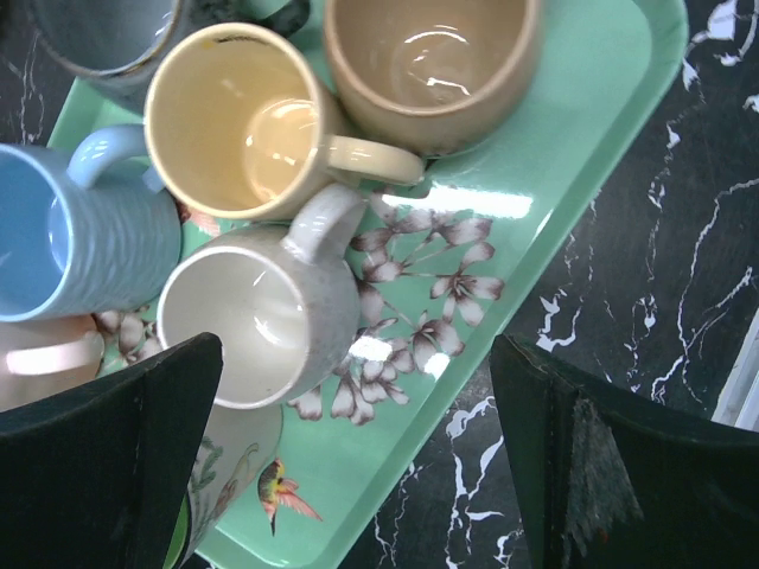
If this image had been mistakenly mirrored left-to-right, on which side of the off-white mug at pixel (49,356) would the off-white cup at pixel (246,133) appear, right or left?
left
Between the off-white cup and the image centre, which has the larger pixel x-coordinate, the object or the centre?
the centre
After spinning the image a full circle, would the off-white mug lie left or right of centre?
left
